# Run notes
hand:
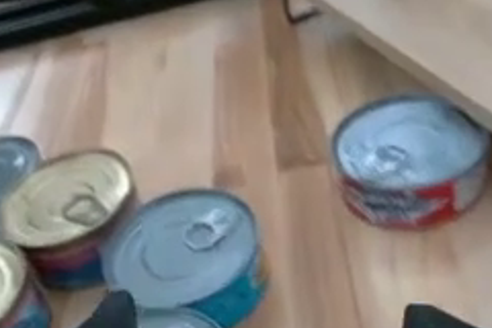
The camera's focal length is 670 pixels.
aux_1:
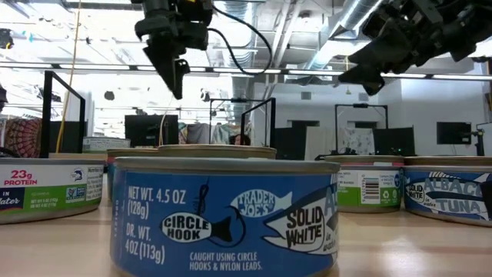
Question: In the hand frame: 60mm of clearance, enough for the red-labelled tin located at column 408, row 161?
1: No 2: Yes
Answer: 1

